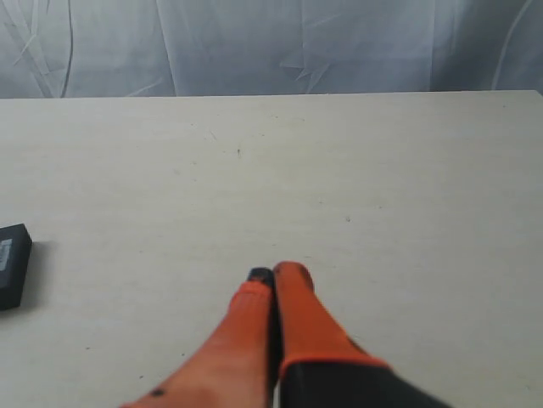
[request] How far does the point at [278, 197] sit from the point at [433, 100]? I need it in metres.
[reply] Taking depth into account, the point at [433, 100] and the point at [278, 197] are 0.312 metres apart.
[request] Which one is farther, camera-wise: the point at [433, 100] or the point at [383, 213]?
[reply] In terms of distance to the camera, between the point at [433, 100] and the point at [383, 213] the larger belongs to the point at [433, 100].
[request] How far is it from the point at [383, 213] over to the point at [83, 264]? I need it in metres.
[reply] Measured in 3D, the distance from the point at [383, 213] to the point at [83, 264] is 0.280 metres.
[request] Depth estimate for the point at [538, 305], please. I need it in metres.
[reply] The range from the camera to the point at [538, 305] is 0.316 metres.
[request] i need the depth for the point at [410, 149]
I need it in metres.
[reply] The point at [410, 149] lies at roughly 0.501 metres from the camera.
